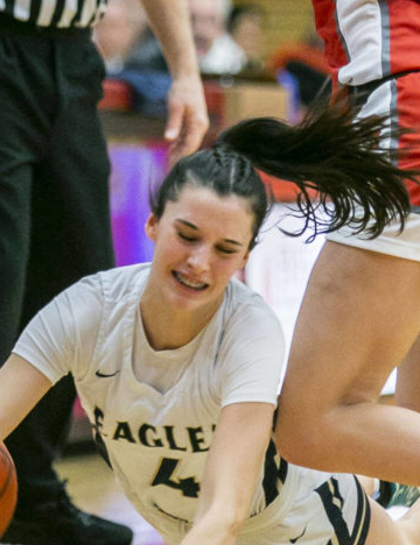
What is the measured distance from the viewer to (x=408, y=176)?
234 inches

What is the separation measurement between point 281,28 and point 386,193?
2093 cm

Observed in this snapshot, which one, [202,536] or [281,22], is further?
[281,22]

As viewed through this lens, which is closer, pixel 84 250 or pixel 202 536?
pixel 202 536

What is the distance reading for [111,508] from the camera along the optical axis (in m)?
10.00

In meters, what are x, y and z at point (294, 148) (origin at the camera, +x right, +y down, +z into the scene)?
(0.15, -0.22, 6.23)

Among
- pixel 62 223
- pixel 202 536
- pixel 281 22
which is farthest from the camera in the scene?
pixel 281 22

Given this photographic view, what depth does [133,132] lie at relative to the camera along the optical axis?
498 inches

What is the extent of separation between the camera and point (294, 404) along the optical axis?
6034 mm

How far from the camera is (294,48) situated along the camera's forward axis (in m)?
18.3

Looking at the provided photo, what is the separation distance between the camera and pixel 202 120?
8.50 metres

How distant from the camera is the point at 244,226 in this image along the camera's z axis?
6243mm

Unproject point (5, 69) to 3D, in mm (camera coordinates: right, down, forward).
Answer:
(-464, -461, 7937)

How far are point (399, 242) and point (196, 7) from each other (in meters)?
12.6

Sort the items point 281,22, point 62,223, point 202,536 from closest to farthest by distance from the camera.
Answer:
point 202,536 → point 62,223 → point 281,22

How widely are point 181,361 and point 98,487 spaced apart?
4.35 metres

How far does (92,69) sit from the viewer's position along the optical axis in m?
8.30

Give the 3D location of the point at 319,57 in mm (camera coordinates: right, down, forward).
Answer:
(545, -1074, 17482)

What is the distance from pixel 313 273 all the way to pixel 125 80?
6806 millimetres

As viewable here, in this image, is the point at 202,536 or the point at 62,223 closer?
the point at 202,536

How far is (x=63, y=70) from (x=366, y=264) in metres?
2.28

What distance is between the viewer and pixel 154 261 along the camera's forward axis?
6396 millimetres

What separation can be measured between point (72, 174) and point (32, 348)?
1.84 m
